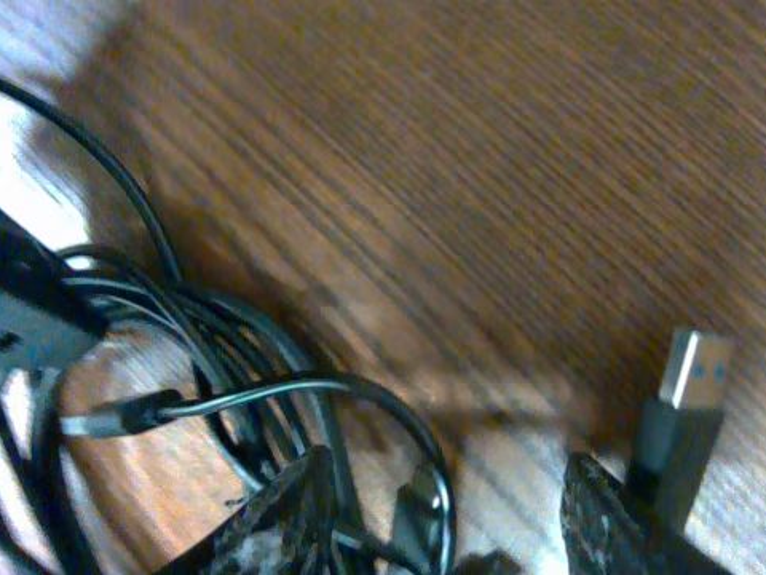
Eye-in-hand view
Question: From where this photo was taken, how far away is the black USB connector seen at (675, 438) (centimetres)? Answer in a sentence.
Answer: The range from the camera to the black USB connector seen at (675, 438) is 9.1 centimeters.

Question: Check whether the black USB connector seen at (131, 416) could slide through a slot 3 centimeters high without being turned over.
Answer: yes

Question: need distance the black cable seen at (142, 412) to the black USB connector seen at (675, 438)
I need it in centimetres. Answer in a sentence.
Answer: Going straight from the black cable seen at (142, 412) to the black USB connector seen at (675, 438) covers 11.1 centimeters.

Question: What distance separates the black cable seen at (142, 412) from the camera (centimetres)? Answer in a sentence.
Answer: Looking through the camera, the black cable seen at (142, 412) is about 11.4 centimeters away.

